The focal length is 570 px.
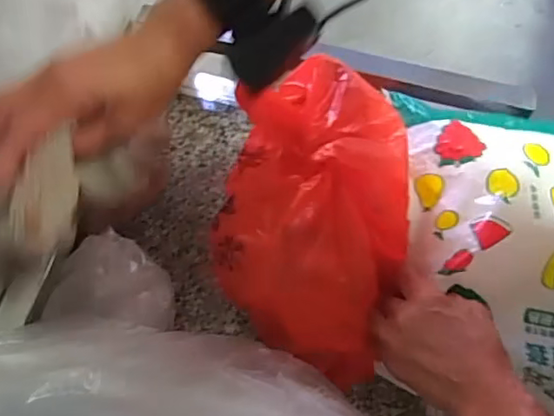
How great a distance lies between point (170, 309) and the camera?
0.547 m

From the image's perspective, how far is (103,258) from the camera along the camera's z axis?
1.751 ft

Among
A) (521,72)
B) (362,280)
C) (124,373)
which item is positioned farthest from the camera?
(521,72)

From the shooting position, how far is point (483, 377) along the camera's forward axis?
38.5 centimetres

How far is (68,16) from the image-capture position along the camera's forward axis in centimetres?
49.6

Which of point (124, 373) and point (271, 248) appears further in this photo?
point (271, 248)

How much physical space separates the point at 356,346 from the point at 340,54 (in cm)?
29.7

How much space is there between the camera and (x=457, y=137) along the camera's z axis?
1.598 ft

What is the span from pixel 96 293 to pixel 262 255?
19.5cm

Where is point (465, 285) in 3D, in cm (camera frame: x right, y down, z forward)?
(15.6, 6.4, 46.9)

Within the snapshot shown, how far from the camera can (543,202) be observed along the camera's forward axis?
48.3cm

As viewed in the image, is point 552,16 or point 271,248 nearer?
point 271,248

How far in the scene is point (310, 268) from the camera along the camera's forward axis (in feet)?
1.347

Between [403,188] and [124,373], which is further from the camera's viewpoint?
[403,188]

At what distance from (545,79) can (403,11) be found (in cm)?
45.6

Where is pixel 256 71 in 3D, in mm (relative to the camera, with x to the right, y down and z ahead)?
(-13, -92, 381)

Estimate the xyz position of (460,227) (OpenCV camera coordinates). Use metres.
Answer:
(0.153, 0.017, 0.473)

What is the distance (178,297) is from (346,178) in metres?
0.245

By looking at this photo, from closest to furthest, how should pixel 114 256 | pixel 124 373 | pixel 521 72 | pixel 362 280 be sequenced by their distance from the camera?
pixel 124 373 → pixel 362 280 → pixel 114 256 → pixel 521 72

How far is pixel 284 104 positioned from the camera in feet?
1.533

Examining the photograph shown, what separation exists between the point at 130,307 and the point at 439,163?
30.8 cm

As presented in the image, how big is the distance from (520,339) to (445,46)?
131.1 cm

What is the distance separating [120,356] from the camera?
340 mm
